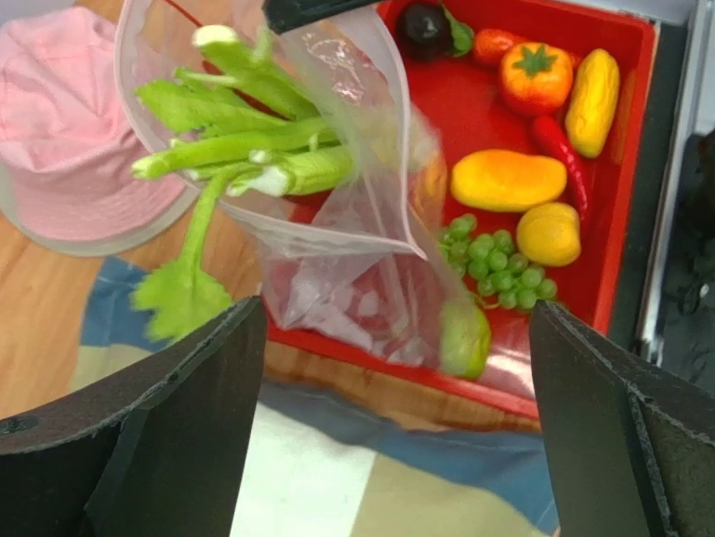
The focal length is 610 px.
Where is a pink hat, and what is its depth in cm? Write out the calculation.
Pixel: (46, 120)
Opposite edges: (10, 21), (121, 249)
Apparent size = √((121 - 10)² + (249 - 21)²) = 254 px
Real size ≈ 23.3 cm
Distance = focal length · real size / apparent size = 610 · 23.3 / 254 = 56.0 cm
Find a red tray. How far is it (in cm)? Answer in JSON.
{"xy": [452, 83], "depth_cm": 69.7}
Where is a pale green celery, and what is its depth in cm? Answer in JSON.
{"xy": [315, 132], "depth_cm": 25.4}
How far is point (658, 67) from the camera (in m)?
0.733
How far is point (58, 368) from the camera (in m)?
0.574
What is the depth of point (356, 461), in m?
0.430
